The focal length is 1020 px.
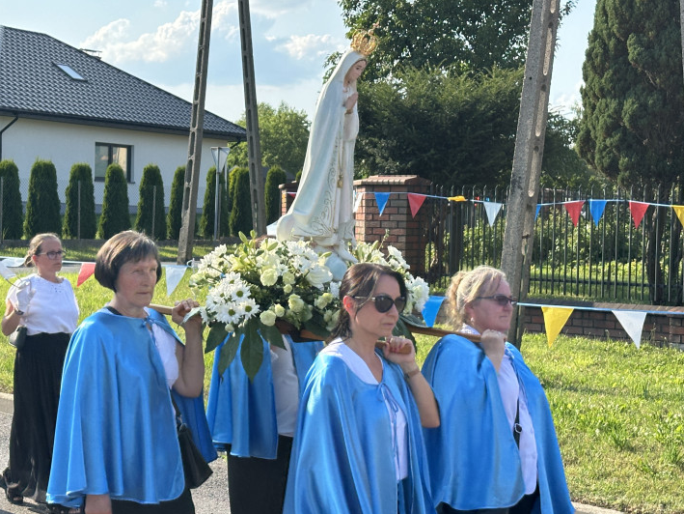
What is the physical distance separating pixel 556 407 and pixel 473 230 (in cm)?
637

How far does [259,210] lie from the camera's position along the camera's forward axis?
44.6 feet

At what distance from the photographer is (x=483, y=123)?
24.7 m

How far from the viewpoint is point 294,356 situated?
4228 millimetres

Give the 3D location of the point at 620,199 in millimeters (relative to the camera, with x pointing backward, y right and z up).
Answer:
(-12715, 3421, 702)

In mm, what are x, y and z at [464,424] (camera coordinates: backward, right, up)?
(-3507, 421, -576)

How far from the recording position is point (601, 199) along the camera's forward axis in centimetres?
1235

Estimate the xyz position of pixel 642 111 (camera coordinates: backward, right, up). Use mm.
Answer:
(-15799, 4572, 2205)

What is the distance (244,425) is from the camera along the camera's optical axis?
414cm

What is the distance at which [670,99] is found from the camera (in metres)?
15.7

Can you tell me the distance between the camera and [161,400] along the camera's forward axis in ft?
11.8

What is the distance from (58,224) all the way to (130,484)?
994 inches

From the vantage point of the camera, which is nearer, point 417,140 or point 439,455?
point 439,455

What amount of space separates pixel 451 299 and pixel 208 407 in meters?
1.12

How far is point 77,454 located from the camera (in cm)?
338

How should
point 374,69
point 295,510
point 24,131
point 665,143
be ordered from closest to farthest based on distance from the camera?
1. point 295,510
2. point 665,143
3. point 24,131
4. point 374,69

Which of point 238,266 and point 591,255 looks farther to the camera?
point 591,255

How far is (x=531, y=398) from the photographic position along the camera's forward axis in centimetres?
368

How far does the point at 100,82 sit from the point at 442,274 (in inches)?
1031

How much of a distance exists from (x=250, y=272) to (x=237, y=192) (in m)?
28.4

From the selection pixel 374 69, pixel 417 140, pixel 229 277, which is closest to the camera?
pixel 229 277

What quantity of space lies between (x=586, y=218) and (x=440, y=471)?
10.8 meters

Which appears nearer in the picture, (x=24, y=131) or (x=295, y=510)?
(x=295, y=510)
